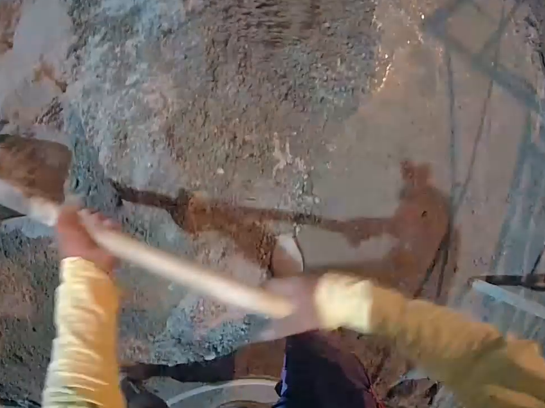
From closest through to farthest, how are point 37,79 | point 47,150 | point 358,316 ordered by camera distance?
point 358,316
point 47,150
point 37,79

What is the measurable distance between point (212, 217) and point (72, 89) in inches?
19.22

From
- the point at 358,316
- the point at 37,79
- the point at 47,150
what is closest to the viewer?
the point at 358,316

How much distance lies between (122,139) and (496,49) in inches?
61.33

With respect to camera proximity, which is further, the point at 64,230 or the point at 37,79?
the point at 37,79

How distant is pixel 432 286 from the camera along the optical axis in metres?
1.241

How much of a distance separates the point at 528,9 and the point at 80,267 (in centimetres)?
207.9

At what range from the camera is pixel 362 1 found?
1028 mm

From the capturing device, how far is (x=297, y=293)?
0.438m

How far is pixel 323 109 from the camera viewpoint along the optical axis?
3.365ft

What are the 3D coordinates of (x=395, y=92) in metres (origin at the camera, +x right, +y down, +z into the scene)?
(0.444, -0.386, 1.129)

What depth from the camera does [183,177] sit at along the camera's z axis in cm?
72.7

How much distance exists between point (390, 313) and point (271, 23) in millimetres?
701

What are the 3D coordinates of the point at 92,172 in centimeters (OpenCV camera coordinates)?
(-49.4, -8.1, 85.6)

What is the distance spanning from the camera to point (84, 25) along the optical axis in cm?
75.6

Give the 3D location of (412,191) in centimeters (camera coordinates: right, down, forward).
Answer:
(50.5, -3.8, 117.2)

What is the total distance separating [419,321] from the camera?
37.2 centimetres

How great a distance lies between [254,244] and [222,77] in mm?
469

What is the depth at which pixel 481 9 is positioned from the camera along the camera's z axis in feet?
3.880

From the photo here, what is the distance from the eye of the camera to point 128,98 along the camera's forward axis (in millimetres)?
663

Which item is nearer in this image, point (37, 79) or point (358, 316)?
point (358, 316)

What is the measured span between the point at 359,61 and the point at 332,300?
89.7 centimetres
